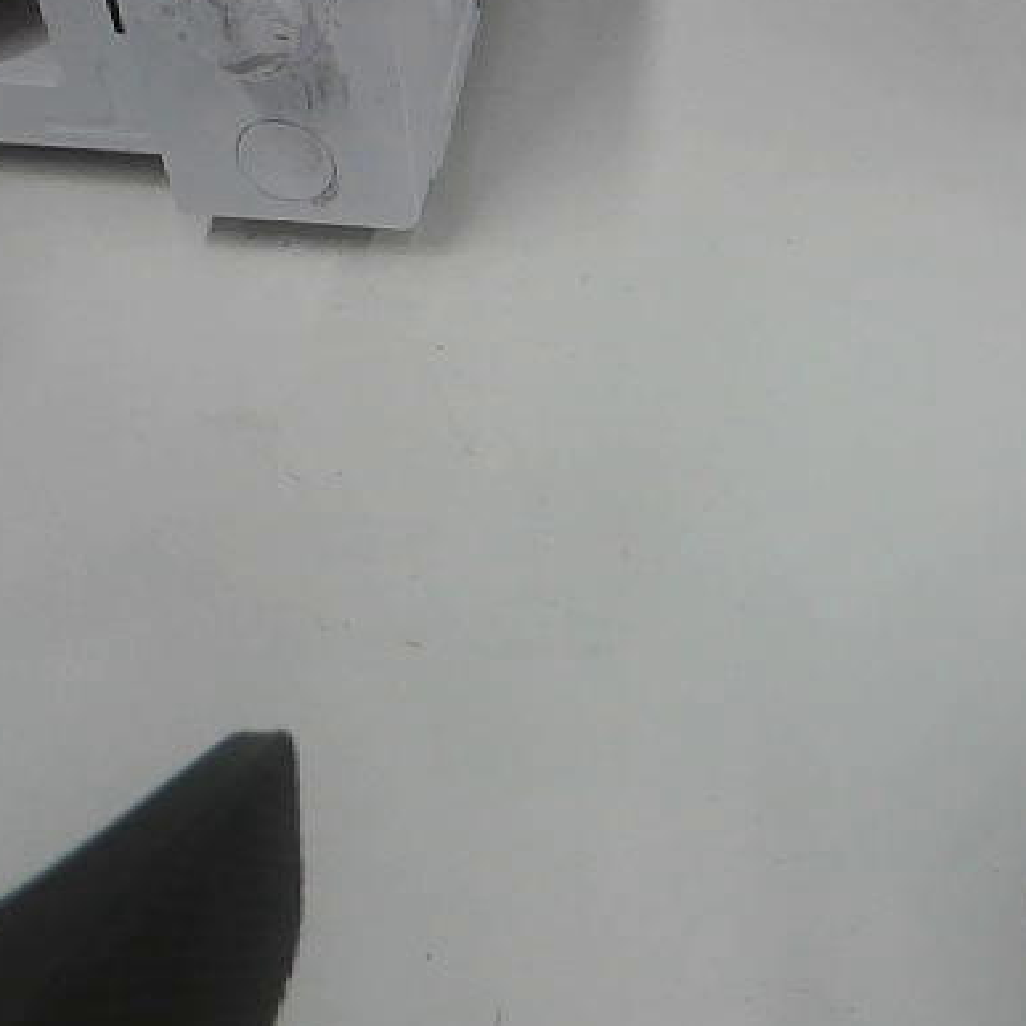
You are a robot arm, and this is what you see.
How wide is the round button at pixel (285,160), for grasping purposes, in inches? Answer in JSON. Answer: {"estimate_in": 1.4}
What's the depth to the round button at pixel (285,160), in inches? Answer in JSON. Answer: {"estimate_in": 19.3}
